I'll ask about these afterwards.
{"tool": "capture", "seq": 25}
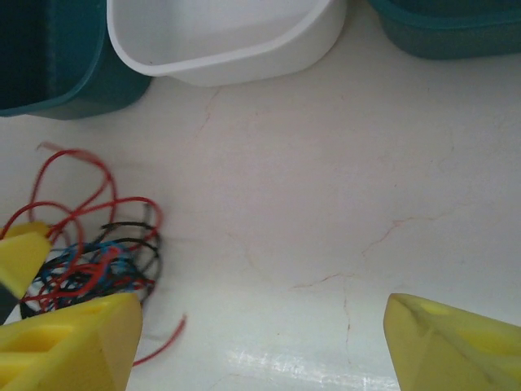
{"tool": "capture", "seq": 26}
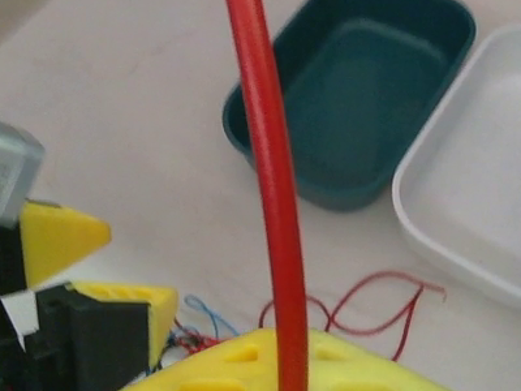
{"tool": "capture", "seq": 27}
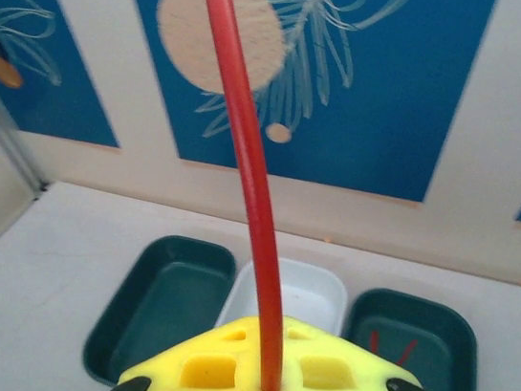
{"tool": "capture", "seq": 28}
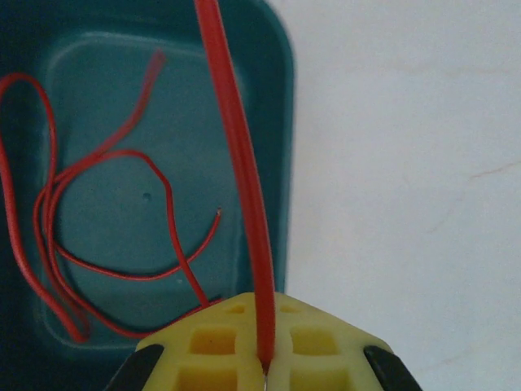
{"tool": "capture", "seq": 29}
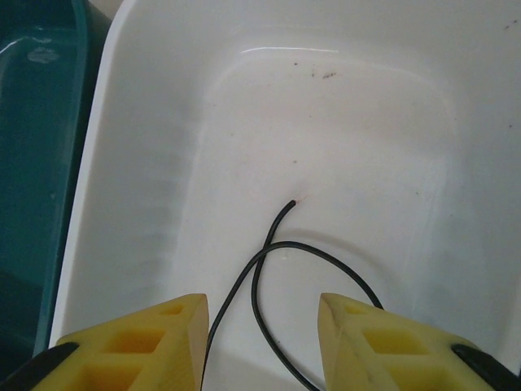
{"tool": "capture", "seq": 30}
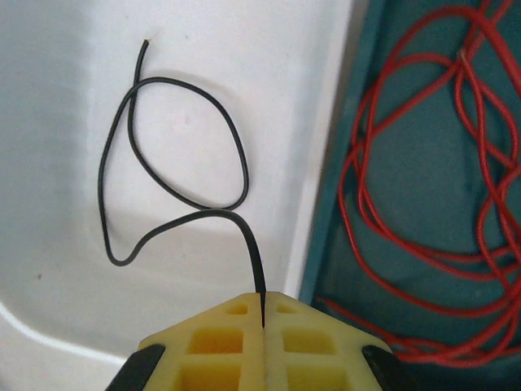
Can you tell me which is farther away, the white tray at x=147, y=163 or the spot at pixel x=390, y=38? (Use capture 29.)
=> The white tray at x=147, y=163, it's more distant.
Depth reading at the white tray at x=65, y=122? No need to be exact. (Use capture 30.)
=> 8 inches or so.
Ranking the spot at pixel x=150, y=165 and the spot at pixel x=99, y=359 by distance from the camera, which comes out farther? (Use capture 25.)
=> The spot at pixel x=150, y=165 lies farther out.
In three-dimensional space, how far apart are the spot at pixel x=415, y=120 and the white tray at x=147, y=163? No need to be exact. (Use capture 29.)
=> ~5 inches
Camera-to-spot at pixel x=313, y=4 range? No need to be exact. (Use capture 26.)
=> Depth: 20 inches.
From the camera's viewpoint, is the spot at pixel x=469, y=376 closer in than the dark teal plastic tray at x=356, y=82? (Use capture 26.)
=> Yes.
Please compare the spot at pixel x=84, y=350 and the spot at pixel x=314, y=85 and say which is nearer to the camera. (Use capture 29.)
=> Pretty sure it's the spot at pixel x=84, y=350.
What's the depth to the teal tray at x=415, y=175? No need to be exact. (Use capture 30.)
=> It's 7 inches away.
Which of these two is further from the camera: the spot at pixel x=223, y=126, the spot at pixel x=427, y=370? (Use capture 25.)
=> It's the spot at pixel x=223, y=126.
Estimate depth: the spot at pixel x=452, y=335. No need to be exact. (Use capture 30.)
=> That's 8 inches.
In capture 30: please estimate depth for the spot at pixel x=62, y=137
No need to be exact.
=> It's roughly 8 inches from the lens.
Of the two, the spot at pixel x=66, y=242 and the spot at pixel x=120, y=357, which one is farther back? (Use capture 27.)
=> Looks like the spot at pixel x=66, y=242.
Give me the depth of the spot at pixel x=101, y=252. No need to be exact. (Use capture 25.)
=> Depth: 11 inches.
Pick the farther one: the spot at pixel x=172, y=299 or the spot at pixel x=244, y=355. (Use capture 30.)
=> The spot at pixel x=172, y=299 is more distant.
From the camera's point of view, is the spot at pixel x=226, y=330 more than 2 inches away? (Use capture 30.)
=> Yes.
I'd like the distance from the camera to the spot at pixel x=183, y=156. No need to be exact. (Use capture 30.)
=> Roughly 8 inches.
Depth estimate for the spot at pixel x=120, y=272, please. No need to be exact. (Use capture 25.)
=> 11 inches, roughly.
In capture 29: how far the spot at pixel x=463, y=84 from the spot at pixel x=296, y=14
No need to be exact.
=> Estimated: 3 inches.
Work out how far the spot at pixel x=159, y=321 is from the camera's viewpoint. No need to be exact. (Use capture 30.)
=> It's roughly 7 inches from the lens.
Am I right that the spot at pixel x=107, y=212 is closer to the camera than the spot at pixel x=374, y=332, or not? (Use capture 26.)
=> No.
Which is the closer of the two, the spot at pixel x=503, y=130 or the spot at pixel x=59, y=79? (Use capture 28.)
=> Going with the spot at pixel x=59, y=79.
